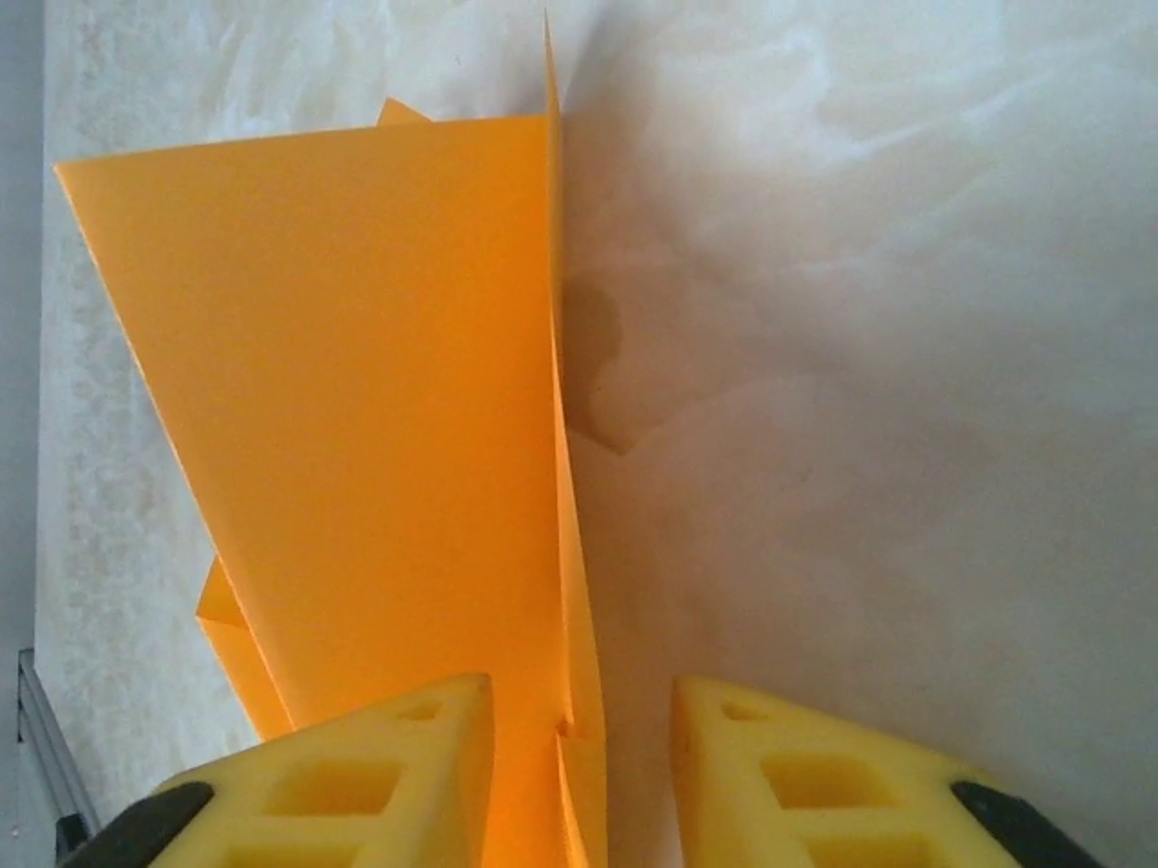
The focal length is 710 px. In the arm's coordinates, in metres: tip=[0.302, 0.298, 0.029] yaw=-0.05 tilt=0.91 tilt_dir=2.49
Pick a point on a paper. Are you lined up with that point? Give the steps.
Paper: pixel (335, 299)
Spot straight below the gripper: (594, 706)
Gap right in the image ≈ -0.029 m
Gap up in the image ≈ 0.056 m
Image right, in the arm's axes = (cos(yaw), sin(yaw)) = (cos(-0.05), sin(-0.05)) = (0.999, -0.050)
Image up, in the arm's axes = (-sin(yaw), cos(yaw)) = (0.050, 0.999)
Move = gap right * image right + gap up * image up = -0.029 * (0.999, -0.050) + 0.056 * (0.050, 0.999) = (-0.026, 0.057) m
Target = tip + move = (0.302, 0.298) + (-0.026, 0.057) = (0.276, 0.355) m
Distance to move = sqrt((-0.026)^2 + 0.057^2) = 0.063 m
Lined up (within 0.02 m)? 0.063 >= 0.02, so no
